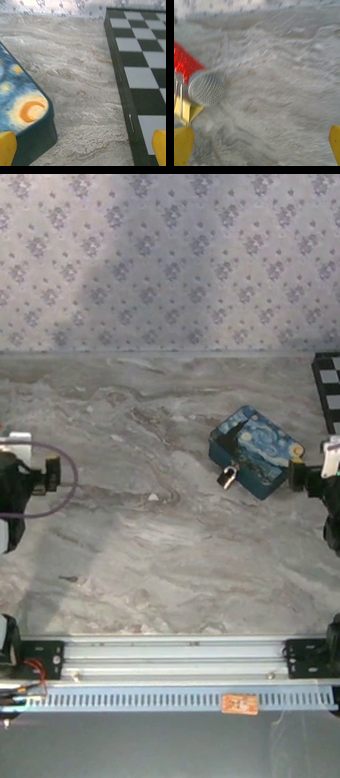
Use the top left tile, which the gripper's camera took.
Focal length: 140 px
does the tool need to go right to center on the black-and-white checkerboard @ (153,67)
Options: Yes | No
Yes
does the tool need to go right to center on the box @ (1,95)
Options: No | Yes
No
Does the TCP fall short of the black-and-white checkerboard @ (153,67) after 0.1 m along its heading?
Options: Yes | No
Yes
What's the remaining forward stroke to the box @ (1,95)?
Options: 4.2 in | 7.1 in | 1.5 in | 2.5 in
1.5 in
